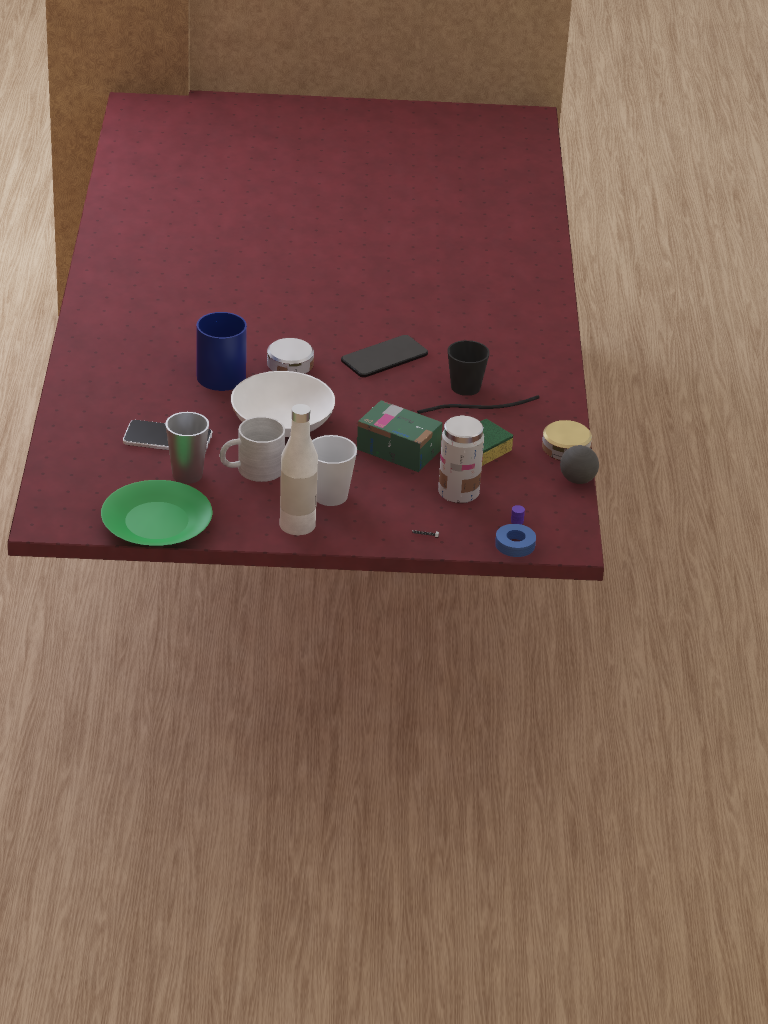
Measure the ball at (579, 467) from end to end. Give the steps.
Actual size ≈ 6.5 cm
Endpoints: (579, 445), (579, 483)
Apparent size = 483 - 445 = 38 px
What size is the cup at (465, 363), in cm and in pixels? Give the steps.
Actual size ≈ 9.8 cm
Endpoints: (458, 393), (471, 341)
Apparent size = sqrt((471 - 458)^2 + (393 - 341)^2) = 54 px
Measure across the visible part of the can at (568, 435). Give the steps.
Actual size ≈ 8.8 cm
Endpoints: (542, 447), (587, 428)
Apparent size = sqrt((587 - 542)^2 + (447 - 428)^2) = 49 px
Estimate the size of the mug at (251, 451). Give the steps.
Actual size ≈ 10.7 cm
Endpoints: (248, 478), (257, 417)
Apparent size = sqrt((257 - 248)^2 + (478 - 417)^2) = 62 px
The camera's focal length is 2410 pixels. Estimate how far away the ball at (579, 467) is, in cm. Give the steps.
Distance from the camera = focal length * actual size / apparent size = 2410 * 6.5 / 38 = 412.2 cm
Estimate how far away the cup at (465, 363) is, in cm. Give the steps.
Distance from the camera = focal length * actual size / apparent size = 2410 * 9.8 / 54 = 437.4 cm
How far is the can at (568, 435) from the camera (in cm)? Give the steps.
Distance from the camera = focal length * actual size / apparent size = 2410 * 8.8 / 49 = 432.8 cm
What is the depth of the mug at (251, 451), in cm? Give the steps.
Distance from the camera = focal length * actual size / apparent size = 2410 * 10.7 / 62 = 415.9 cm
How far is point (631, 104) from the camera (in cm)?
666.3
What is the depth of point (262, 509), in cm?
404.0
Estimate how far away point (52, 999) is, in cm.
394.7
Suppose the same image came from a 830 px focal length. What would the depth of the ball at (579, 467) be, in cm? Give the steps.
Distance from the camera = focal length * actual size / apparent size = 830 * 6.5 / 38 = 142.0 cm
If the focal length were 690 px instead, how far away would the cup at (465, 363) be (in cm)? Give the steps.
Distance from the camera = focal length * actual size / apparent size = 690 * 9.8 / 54 = 125.2 cm
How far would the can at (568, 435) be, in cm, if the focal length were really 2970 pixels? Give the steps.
Distance from the camera = focal length * actual size / apparent size = 2970 * 8.8 / 49 = 533.4 cm
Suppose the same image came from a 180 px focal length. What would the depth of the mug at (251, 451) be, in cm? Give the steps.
Distance from the camera = focal length * actual size / apparent size = 180 * 10.7 / 62 = 31.1 cm
